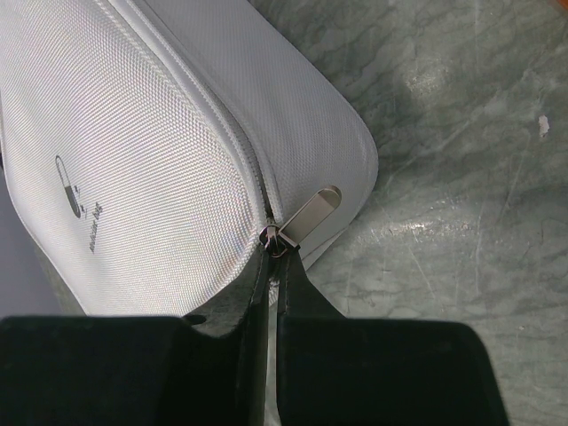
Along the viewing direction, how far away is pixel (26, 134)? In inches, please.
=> That's 8.4 inches.
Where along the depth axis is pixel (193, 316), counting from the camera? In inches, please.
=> That's 3.0 inches.
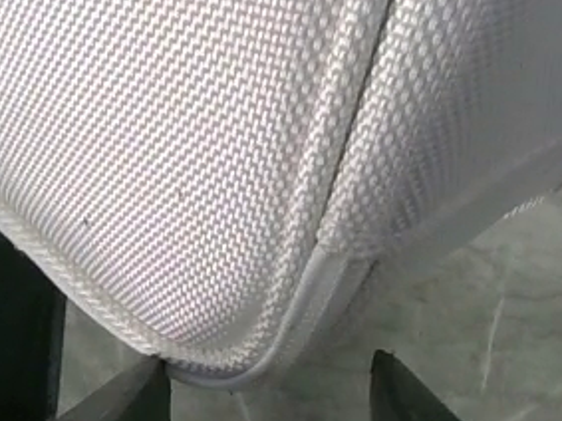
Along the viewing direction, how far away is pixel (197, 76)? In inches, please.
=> That's 3.8 inches.
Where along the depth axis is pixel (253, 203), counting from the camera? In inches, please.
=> That's 4.0 inches.
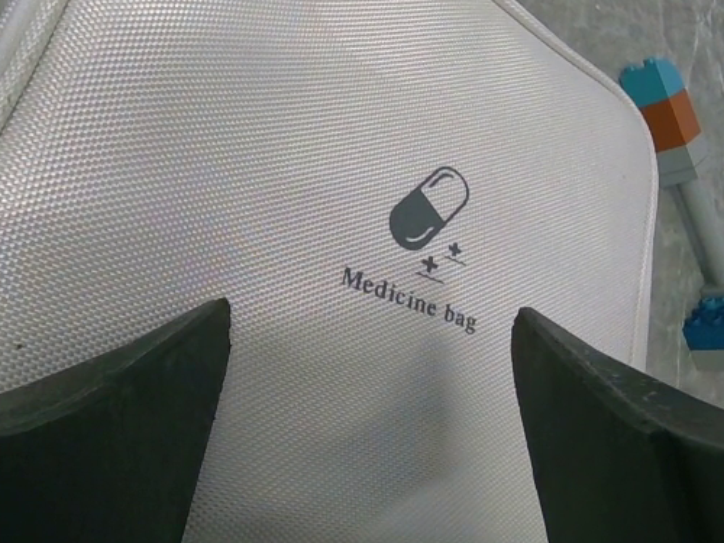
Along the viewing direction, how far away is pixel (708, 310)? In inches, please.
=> That's 17.4 inches.
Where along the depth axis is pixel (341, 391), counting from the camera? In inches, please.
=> That's 6.4 inches.
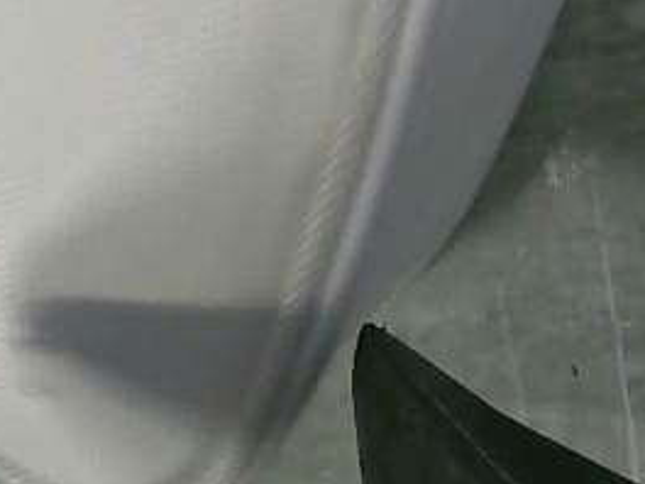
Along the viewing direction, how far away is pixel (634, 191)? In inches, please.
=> That's 7.8 inches.
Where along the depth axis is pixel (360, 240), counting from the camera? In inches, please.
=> That's 4.9 inches.
